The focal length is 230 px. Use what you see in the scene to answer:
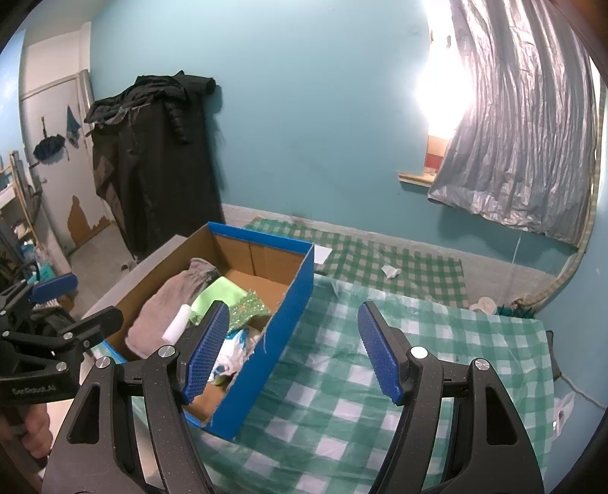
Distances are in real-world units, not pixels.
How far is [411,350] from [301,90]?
3.440 feet

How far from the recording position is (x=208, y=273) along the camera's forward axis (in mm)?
379

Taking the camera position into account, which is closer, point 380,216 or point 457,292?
point 457,292

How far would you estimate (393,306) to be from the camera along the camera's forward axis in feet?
1.298

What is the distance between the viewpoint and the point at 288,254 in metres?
0.406

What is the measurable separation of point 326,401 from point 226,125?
49.56 inches

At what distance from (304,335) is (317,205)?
0.872 metres

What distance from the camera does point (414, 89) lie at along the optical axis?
0.659 metres

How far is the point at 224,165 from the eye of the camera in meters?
1.259

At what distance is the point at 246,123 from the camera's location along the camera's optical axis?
3.442ft

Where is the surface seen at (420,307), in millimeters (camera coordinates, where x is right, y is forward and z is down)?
(237, 386, 115)

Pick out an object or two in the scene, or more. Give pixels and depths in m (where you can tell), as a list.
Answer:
- crumpled white scrap (390,271): 0.937 m
- box (293,308)

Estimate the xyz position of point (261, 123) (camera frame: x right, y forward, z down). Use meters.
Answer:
(-0.159, 1.017, -0.590)

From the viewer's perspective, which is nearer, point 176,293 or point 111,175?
point 176,293

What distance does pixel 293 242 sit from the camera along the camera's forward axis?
1.268 ft

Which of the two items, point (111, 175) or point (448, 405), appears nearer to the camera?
point (448, 405)

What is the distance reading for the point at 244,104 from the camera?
0.985 m

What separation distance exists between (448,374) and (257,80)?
1.180 m
